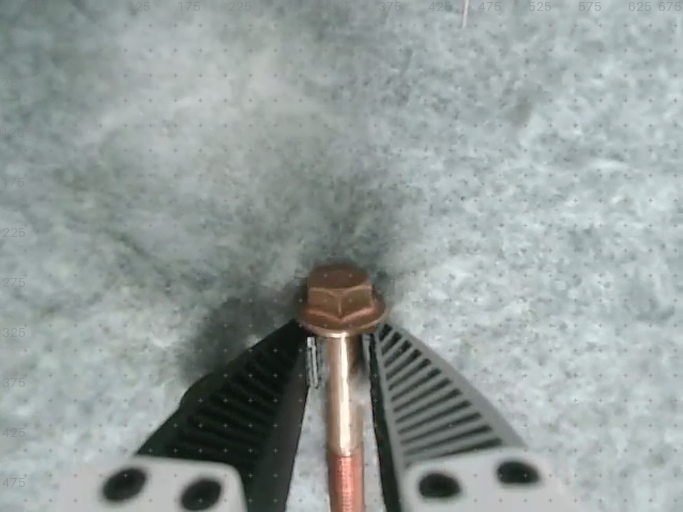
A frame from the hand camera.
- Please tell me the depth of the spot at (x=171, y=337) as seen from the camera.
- 11.9 cm from the camera.
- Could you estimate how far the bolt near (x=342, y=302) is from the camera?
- The depth is 11.0 cm.
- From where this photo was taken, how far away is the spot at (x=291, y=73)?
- About 10.4 cm from the camera.
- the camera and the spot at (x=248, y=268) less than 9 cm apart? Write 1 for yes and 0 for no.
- 0
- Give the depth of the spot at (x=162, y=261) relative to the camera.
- 11.3 cm from the camera.
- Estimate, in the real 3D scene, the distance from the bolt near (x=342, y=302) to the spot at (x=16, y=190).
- They're about 7.5 cm apart.
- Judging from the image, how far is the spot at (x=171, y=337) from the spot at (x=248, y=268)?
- It comes to 2.6 cm.
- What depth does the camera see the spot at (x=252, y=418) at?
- 9.4 cm.
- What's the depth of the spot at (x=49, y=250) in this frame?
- 10.9 cm or so.
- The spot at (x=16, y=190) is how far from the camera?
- 10.4 cm.
